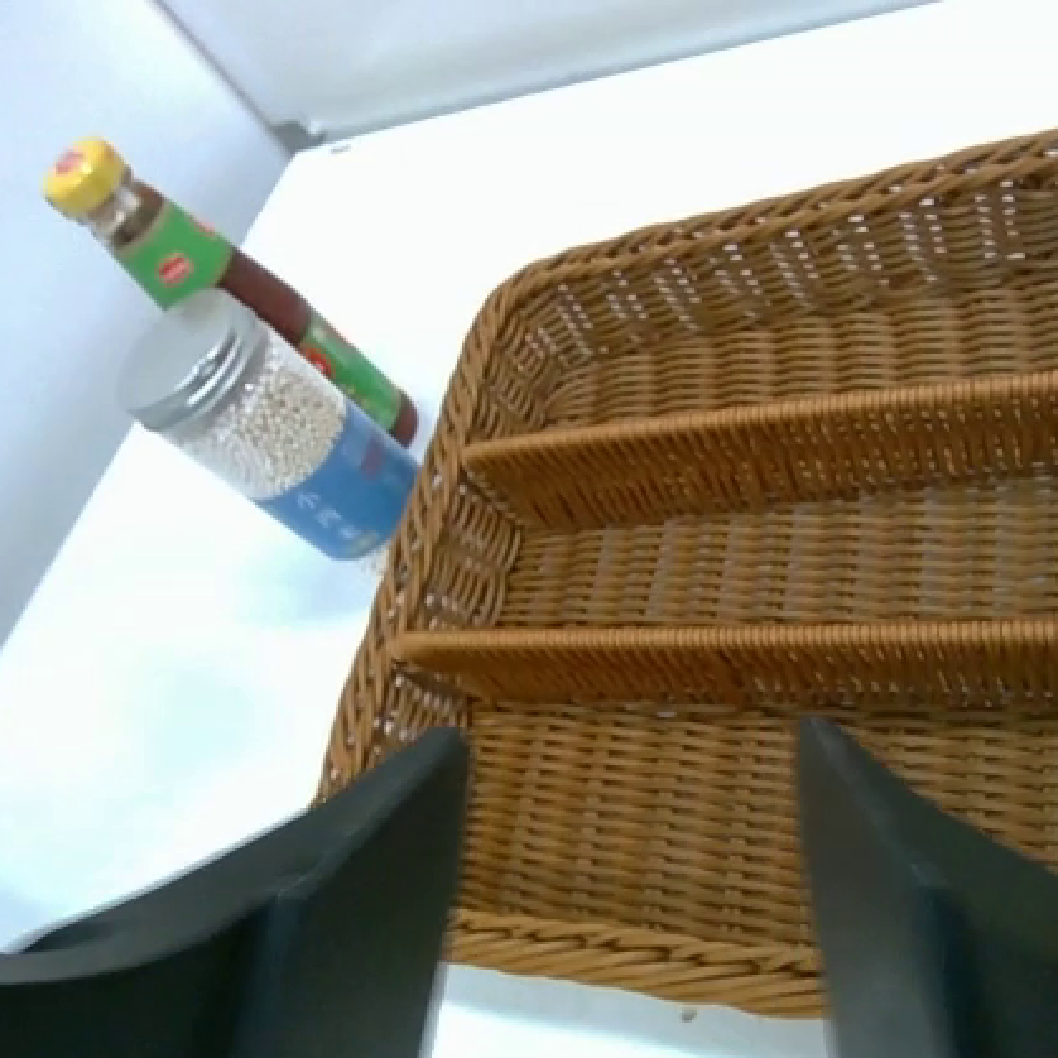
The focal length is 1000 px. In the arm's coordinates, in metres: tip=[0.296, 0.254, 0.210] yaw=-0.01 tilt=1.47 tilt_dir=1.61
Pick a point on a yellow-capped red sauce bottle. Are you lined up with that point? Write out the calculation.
Yellow-capped red sauce bottle: at (233, 266)
Going straight down, the gripper lands at: (929, 986)
Gap right in the picture ≈ -0.226 m
Gap up in the picture ≈ 0.304 m
Picture right, in the arm's axes = (cos(yaw), sin(yaw)) = (cos(-0.01), sin(-0.01)) = (1.000, -0.010)
Picture up, in the arm's axes = (-sin(yaw), cos(yaw)) = (0.010, 1.000)
Move = gap right × picture right + gap up × picture up = -0.226 × (1.000, -0.010) + 0.304 × (0.010, 1.000) = (-0.223, 0.306) m
Goal = tip + move = (0.296, 0.254) + (-0.223, 0.306) = (0.073, 0.560) m
Length of the move = √((-0.223)² + 0.306²) = 0.379 m
Lined up (within 0.02 m)? 0.379 ≥ 0.02, so no
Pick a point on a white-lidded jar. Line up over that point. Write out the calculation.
White-lidded jar: at (284, 443)
Going straight down, the gripper lands at: (929, 986)
Gap right in the picture ≈ -0.192 m
Gap up in the picture ≈ 0.202 m
Picture right, in the arm's axes = (cos(yaw), sin(yaw)) = (cos(-0.01), sin(-0.01)) = (1.000, -0.010)
Picture up, in the arm's axes = (-sin(yaw), cos(yaw)) = (0.010, 1.000)
Move = gap right × picture right + gap up × picture up = -0.192 × (1.000, -0.010) + 0.202 × (0.010, 1.000) = (-0.190, 0.204) m
Goal = tip + move = (0.296, 0.254) + (-0.190, 0.204) = (0.106, 0.458) m
Length of the move = √((-0.190)² + 0.204²) = 0.279 m
Lined up to begin with (within 0.02 m)? 0.279 ≥ 0.02, so no
